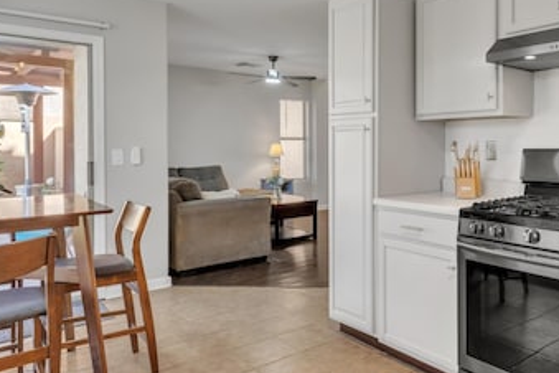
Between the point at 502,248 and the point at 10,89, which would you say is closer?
the point at 502,248

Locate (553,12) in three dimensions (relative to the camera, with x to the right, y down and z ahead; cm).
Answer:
(131, -84, 206)

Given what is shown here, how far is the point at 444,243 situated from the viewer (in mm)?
2336

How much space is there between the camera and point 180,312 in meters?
3.83

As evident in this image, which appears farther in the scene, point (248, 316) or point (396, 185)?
point (248, 316)

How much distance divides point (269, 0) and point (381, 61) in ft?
5.81

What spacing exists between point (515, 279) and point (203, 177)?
18.7 feet

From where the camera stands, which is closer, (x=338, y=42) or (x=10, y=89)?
(x=338, y=42)

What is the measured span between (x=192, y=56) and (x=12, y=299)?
513cm

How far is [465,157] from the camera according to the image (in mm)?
2763

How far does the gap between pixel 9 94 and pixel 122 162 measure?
92cm

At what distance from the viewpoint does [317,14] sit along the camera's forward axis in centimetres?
449

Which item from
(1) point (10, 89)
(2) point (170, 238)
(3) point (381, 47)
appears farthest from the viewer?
(2) point (170, 238)

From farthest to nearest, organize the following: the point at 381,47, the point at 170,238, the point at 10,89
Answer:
the point at 170,238, the point at 10,89, the point at 381,47

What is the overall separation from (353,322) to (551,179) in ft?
4.81

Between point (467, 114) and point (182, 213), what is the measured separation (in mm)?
2951

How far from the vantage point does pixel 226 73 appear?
26.3 ft

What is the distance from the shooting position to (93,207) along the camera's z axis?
2692 mm

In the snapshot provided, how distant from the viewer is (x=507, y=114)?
239 centimetres

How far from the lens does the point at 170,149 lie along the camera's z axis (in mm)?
7619

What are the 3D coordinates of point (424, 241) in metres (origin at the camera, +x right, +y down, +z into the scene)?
(0.77, 0.29, 2.46)

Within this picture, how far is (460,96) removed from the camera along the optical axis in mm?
2570

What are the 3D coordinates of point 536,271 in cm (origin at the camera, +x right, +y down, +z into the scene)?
(104, 35, 182)
